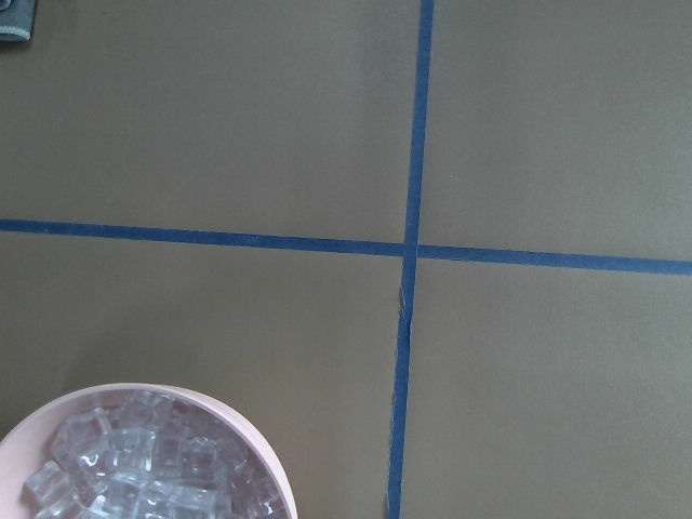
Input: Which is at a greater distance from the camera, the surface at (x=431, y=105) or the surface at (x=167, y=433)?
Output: Looks like the surface at (x=431, y=105).
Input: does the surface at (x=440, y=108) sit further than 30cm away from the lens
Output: yes
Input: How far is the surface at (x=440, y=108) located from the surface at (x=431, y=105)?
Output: roughly 0.7cm
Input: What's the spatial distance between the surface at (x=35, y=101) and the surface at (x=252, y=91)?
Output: Straight line: 18.2cm.
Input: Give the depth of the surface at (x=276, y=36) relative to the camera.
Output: About 39.8cm.
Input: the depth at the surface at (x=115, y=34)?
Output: About 40.9cm.
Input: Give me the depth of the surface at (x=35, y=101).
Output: Looks like 40.9cm.
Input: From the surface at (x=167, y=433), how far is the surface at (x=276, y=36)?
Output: Estimated: 30.6cm.
